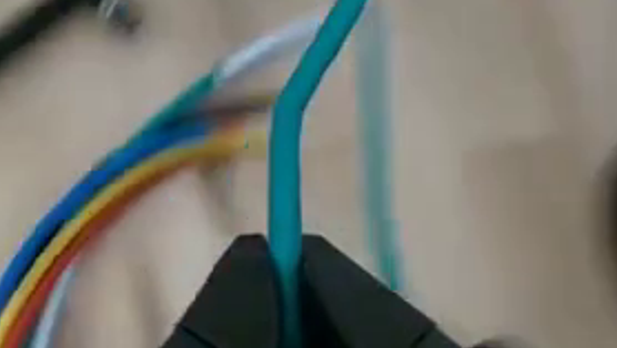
What depth does the camera see the surface at (613, 149) at? Answer: 10.3 inches
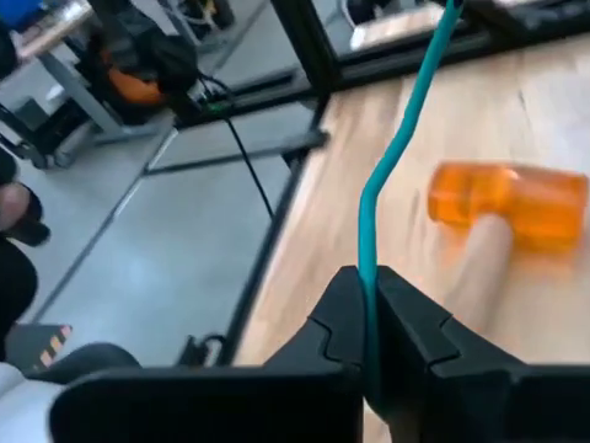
What depth does the camera see the surface at (268, 105) at? Answer: 22.5 inches
